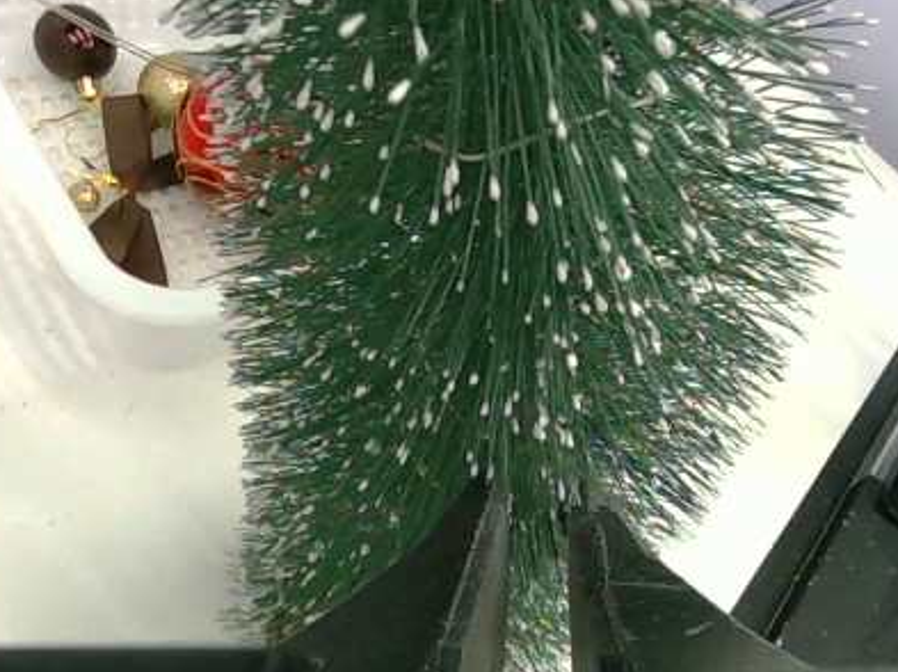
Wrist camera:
Across the image, toward the tree, which way does the gold ball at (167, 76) need to go? Left or right? Right
i'm wondering: would 2.3 inches forward take the fingertips past the tree? Yes
If the camera-carrying gripper advances 20 inches, do the fingertips stop short of the point even with the gold ball? No
